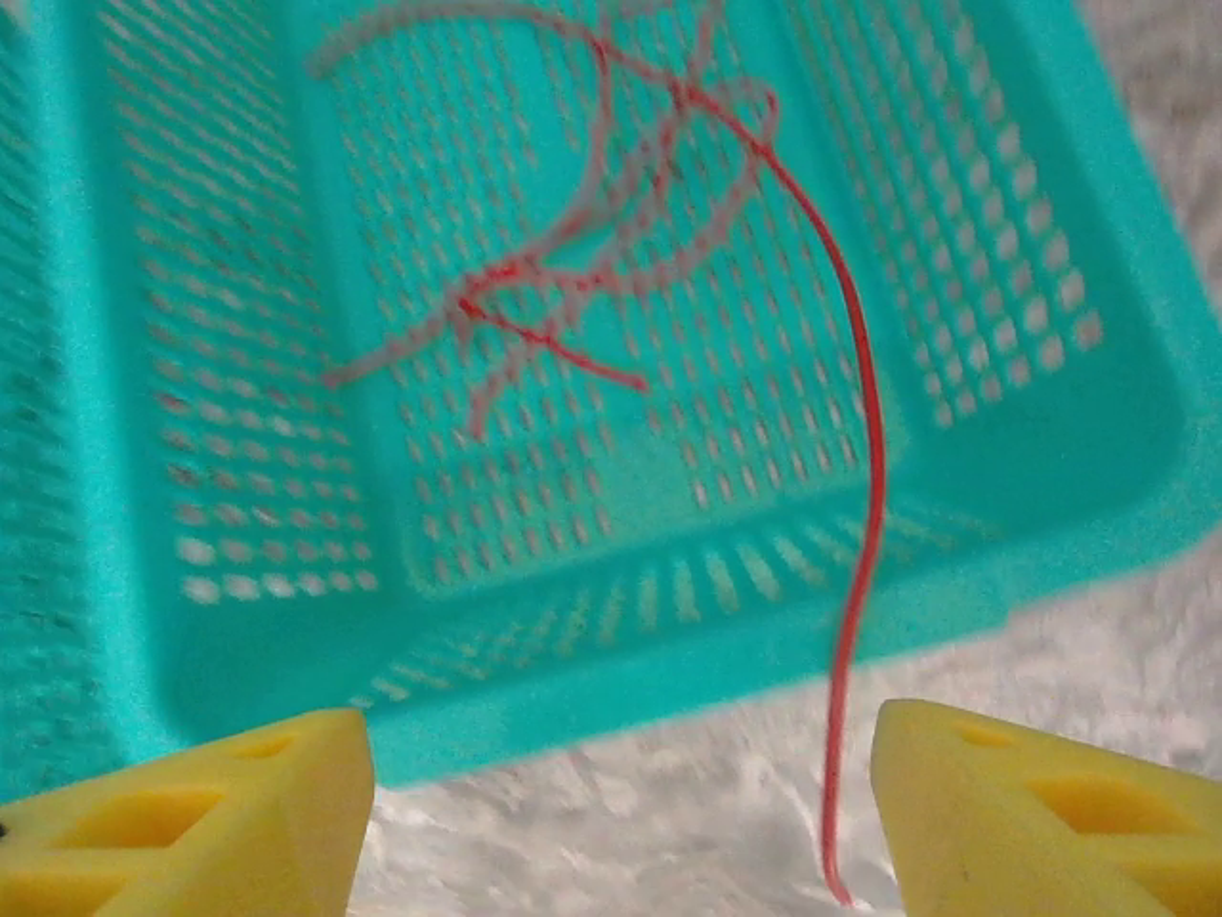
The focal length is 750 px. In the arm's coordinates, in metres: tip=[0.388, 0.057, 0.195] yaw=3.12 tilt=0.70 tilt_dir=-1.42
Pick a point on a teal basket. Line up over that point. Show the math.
Teal basket: at (243, 545)
Where the gripper would land: (667, 701)
Offset right in the picture ≈ -0.122 m
Offset up in the picture ≈ 0.041 m
Picture right, in the arm's axes = (cos(yaw), sin(yaw)) = (cos(3.12), sin(3.12)) = (-1.000, 0.022)
Picture up, in the arm's axes = (-sin(yaw), cos(yaw)) = (-0.022, -1.000)
Move = offset right × picture right + offset up × picture up = -0.122 × (-1.000, 0.022) + 0.041 × (-0.022, -1.000) = (0.121, -0.044) m
Target = tip + move = (0.388, 0.057) + (0.121, -0.044) = (0.509, 0.013) m
Length of the move = √(0.121² + (-0.044)²) = 0.129 m
Lined up to begin with (within 0.02 m)? 0.129 ≥ 0.02, so no
